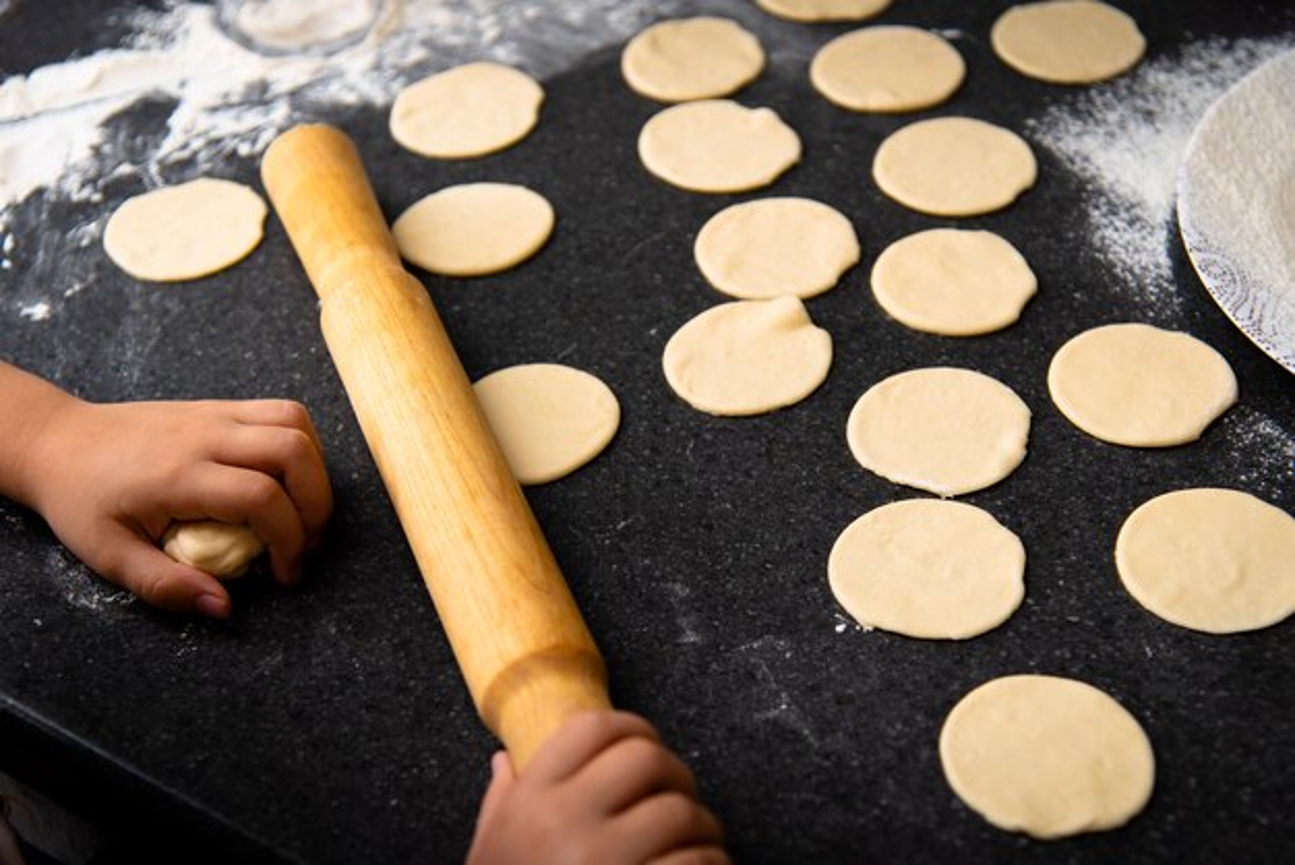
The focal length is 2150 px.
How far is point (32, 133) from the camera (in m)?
1.190
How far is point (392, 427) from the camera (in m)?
0.917
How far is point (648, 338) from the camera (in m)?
1.021
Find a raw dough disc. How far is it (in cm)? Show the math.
Position in the image: (1047, 756)
Edges: (940, 735), (1155, 779)
Size in pixels = sqrt((1155 - 940)^2 + (779 - 735)^2) = 219 px
Physical size ≈ 8.5 cm
Depth = focal length * physical size / size in pixels = 2150 * 8.5 / 219 = 83.4 cm
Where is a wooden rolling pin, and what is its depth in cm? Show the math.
Position in the image: (435, 450)
Edges: (298, 127), (553, 729)
Size in pixels = sqrt((553 - 298)^2 + (729 - 127)^2) = 654 px
Physical size ≈ 27.3 cm
Depth = focal length * physical size / size in pixels = 2150 * 27.3 / 654 = 89.7 cm
